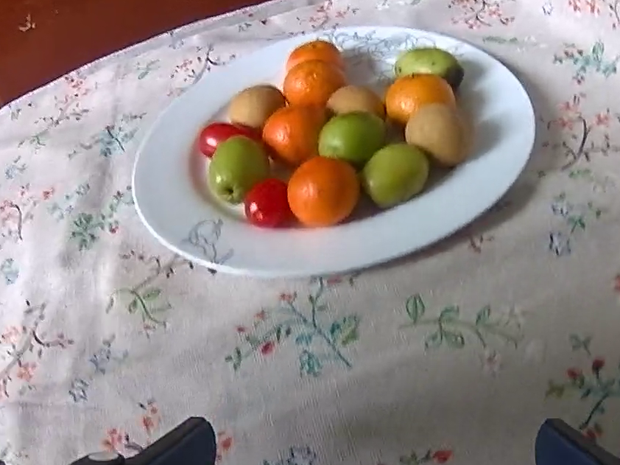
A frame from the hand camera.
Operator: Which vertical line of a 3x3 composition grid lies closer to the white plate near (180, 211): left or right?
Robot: left
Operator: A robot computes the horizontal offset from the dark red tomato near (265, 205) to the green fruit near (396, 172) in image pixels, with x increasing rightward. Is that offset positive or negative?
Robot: positive
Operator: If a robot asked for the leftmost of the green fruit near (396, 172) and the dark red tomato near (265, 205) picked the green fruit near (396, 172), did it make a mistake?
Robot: yes
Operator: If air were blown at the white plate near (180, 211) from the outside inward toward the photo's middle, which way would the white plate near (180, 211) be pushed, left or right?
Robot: right
